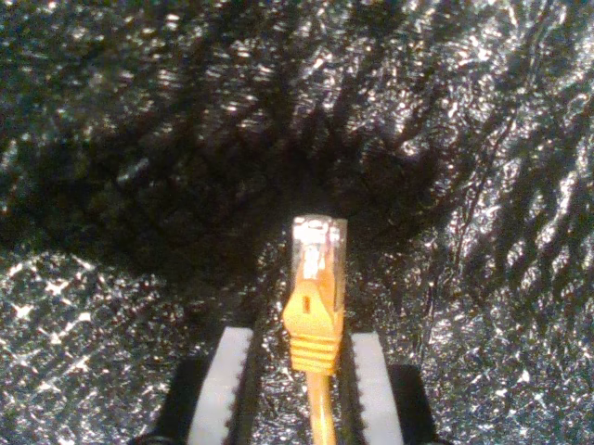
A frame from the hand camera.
**Question:** Find the depth of the black bubble wrap mat at (140, 139). I need it in cm. Reply in plain English.
**Answer:** It's 12.0 centimeters away.

**Question:** which is deeper the spot at pixel (442, 349) or the spot at pixel (203, 50)
Reply in plain English.
**Answer:** It's the spot at pixel (442, 349).

**Question:** The spot at pixel (63, 109) to the black bubble wrap mat at (140, 139), how far, in cm? Reply in plain English.
**Answer:** About 1.6 centimeters apart.

**Question:** How far back from the lens is the spot at pixel (118, 66), in cm? Reply in plain English.
**Answer:** I'd say 11.4 centimeters.

**Question:** I need to know if the spot at pixel (185, 428) is closer than 6.5 centimeters to the camera. Answer yes or no.
**Answer:** no

**Question:** what is distance between the spot at pixel (185, 428) and the spot at pixel (203, 50)
I need it in cm. Reply in plain English.
**Answer:** Close to 7.3 centimeters.

